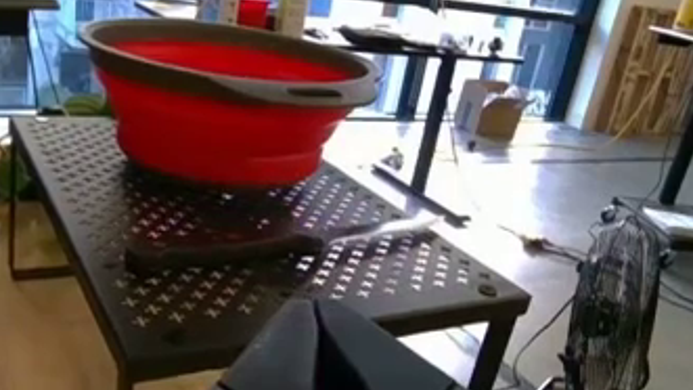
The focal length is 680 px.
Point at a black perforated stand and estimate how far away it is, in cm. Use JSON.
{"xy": [183, 319], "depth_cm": 28.8}
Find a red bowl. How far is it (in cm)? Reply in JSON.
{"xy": [233, 97], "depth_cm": 35.5}
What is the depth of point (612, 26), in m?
4.747
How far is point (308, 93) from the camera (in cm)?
36.5
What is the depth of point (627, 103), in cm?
505.8
